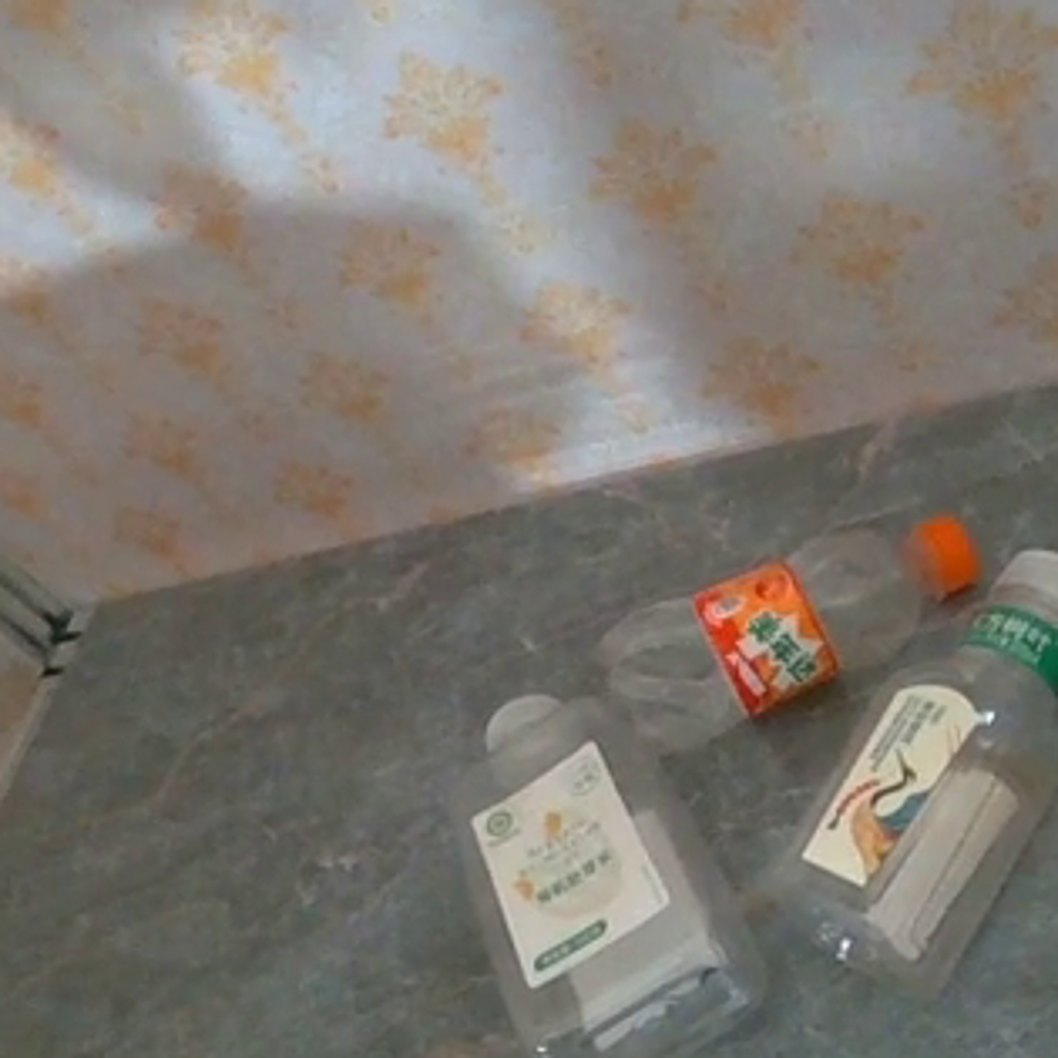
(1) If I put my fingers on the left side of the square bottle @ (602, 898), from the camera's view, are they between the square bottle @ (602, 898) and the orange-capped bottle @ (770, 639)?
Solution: no
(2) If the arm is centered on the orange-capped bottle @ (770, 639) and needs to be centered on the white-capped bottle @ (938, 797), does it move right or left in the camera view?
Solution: right
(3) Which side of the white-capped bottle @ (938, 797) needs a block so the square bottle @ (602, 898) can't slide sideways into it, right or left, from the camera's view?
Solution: left
